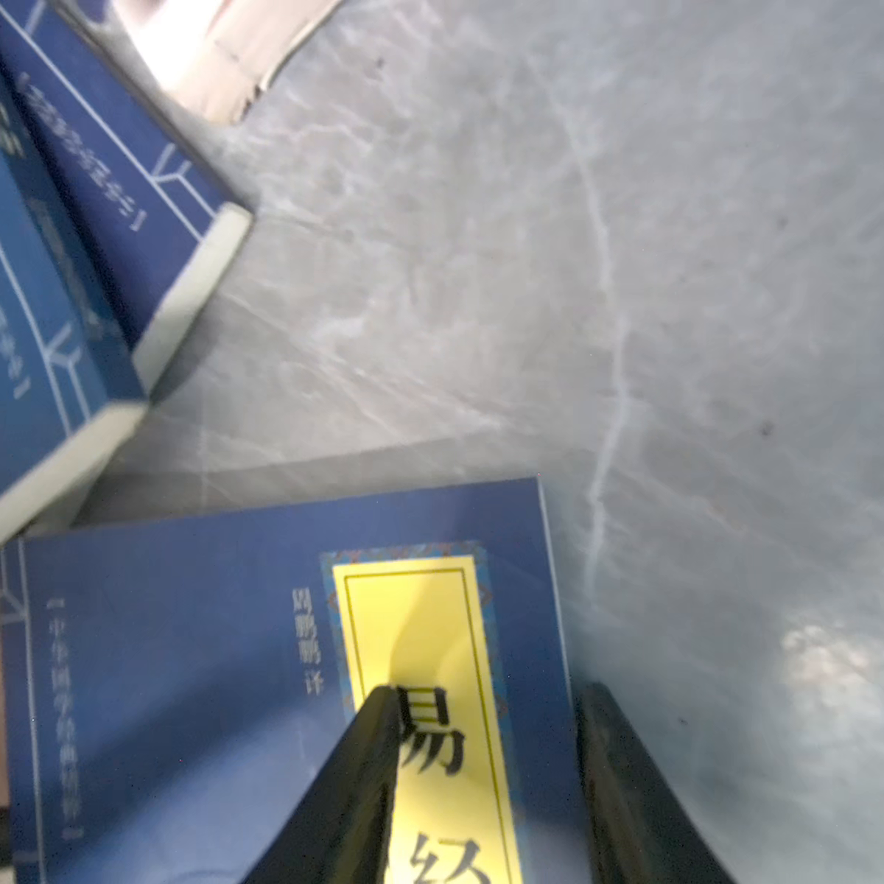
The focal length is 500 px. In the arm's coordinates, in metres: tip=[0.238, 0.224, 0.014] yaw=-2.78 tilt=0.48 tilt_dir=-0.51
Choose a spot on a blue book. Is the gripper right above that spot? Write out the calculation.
Blue book: pixel (200, 642)
Going straight down, the gripper lands at: (479, 712)
Gap right in the image ~ -0.060 m
Gap up in the image ~ 0.007 m
Image right, in the arm's axes = (cos(yaw), sin(yaw)) = (cos(-2.78), sin(-2.78)) = (-0.935, -0.354)
Image up, in the arm's axes = (-sin(yaw), cos(yaw)) = (0.354, -0.935)
Move = gap right * image right + gap up * image up = -0.060 * (-0.935, -0.354) + 0.007 * (0.354, -0.935) = (0.059, 0.015) m
Target = tip + move = (0.238, 0.224) + (0.059, 0.015) = (0.297, 0.239) m
Distance to move = sqrt(0.059**2 + 0.015**2) = 0.061 m
Lined up (within 0.02 m)? 0.061 >= 0.02, so no
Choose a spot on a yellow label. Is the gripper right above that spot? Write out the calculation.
Yellow label: pixel (411, 612)
Going straight down, the gripper lands at: (479, 712)
Gap right in the image ~ -0.013 m
Gap up in the image ~ 0.018 m
Image right, in the arm's axes = (cos(yaw), sin(yaw)) = (cos(-2.78), sin(-2.78)) = (-0.935, -0.354)
Image up, in the arm's axes = (-sin(yaw), cos(yaw)) = (0.354, -0.935)
Move = gap right * image right + gap up * image up = -0.013 * (-0.935, -0.354) + 0.018 * (0.354, -0.935) = (0.019, -0.012) m
Target = tip + move = (0.238, 0.224) + (0.019, -0.012) = (0.257, 0.212) m
Distance to move = sqrt(0.019**2 + (-0.012)**2) = 0.022 m
Lined up (within 0.02 m)? 0.022 >= 0.02, so no
